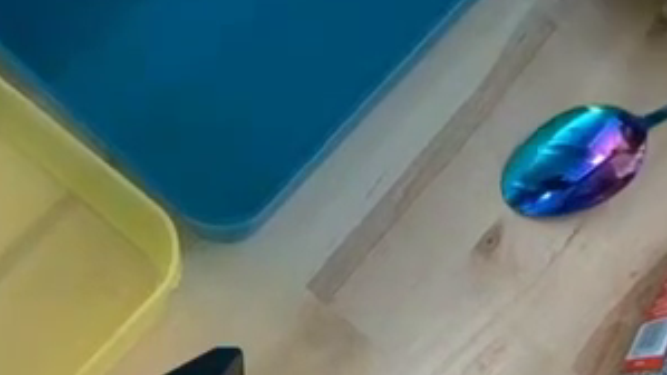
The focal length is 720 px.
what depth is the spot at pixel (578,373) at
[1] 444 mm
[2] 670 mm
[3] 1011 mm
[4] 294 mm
4

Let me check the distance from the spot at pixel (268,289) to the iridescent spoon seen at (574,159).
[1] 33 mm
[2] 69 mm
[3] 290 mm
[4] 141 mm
4

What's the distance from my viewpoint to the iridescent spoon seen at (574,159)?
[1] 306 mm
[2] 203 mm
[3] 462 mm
1

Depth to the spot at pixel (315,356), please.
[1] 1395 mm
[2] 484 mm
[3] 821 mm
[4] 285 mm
4

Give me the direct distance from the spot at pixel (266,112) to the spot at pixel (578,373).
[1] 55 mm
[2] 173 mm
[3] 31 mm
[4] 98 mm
2

